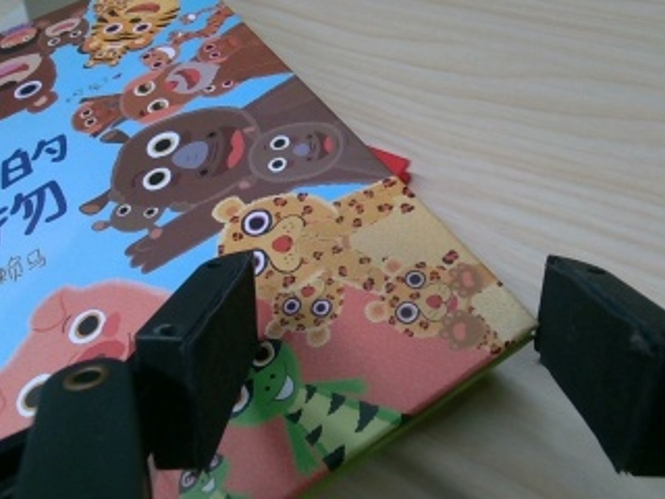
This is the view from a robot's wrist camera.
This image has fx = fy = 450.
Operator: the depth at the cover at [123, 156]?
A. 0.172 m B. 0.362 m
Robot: A
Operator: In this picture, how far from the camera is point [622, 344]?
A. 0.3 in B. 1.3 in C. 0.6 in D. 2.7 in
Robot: D
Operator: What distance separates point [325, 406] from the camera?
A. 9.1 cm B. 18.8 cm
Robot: A
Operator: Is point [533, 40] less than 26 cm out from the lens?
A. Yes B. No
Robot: A
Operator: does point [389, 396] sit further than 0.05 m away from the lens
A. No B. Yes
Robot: B
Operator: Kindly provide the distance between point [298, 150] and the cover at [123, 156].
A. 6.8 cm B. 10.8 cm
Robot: A
